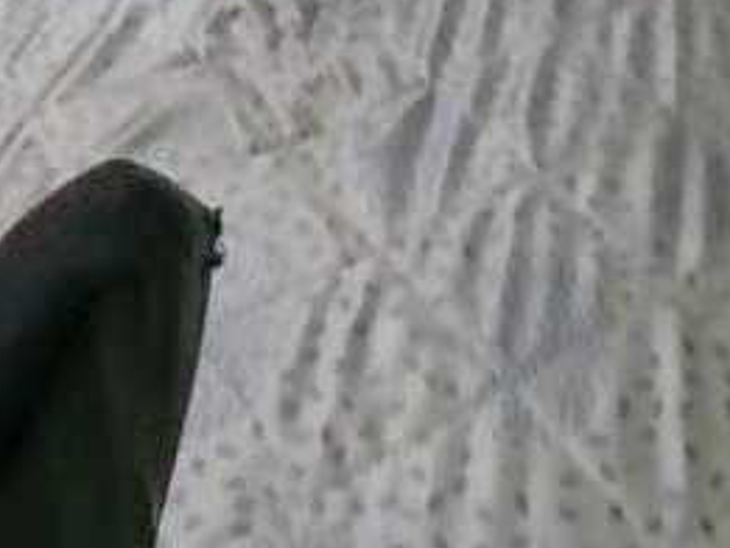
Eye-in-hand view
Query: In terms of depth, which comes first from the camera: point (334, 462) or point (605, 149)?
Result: That would be point (334, 462).
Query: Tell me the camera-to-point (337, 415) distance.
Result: 19.4 inches or so.
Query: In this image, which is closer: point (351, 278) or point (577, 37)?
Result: That's point (351, 278).
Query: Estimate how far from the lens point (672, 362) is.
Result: Its depth is about 19.7 inches.
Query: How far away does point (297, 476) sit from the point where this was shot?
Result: About 18.6 inches.
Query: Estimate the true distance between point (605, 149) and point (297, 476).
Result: It's about 9.7 inches.
